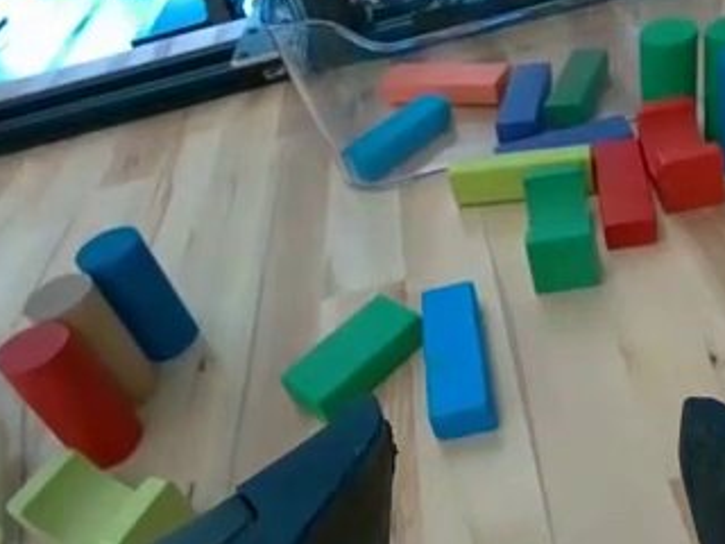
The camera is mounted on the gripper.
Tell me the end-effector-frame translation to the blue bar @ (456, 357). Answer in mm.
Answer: Left 16 millimeters, down 65 millimeters and forward 178 millimeters
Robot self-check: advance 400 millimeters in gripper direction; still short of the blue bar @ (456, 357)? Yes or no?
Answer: No
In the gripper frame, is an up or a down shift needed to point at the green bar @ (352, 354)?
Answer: Down
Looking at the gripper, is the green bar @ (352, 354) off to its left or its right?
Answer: Left
